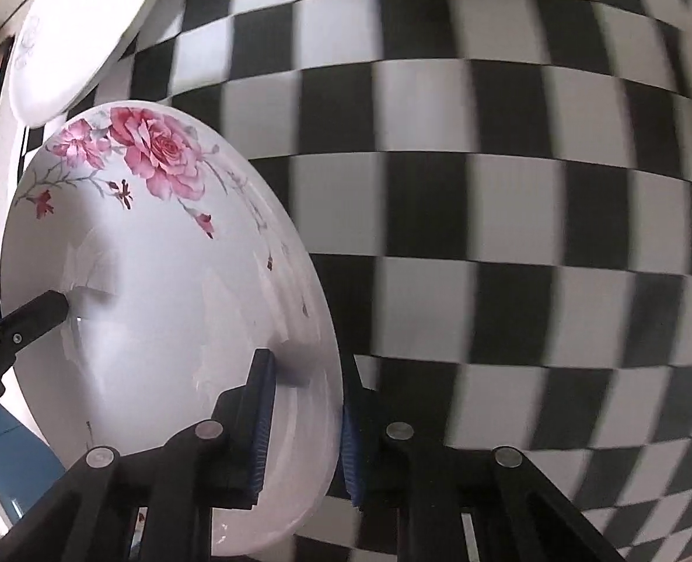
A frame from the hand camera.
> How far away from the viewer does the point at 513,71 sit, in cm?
Roughly 12 cm from the viewpoint.
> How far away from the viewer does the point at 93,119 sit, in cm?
Roughly 10 cm from the viewpoint.
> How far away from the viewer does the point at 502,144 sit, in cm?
Roughly 13 cm from the viewpoint.
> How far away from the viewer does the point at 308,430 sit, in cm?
Roughly 11 cm from the viewpoint.
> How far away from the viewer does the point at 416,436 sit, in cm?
Roughly 8 cm from the viewpoint.
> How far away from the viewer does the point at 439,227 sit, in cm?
Roughly 14 cm from the viewpoint.
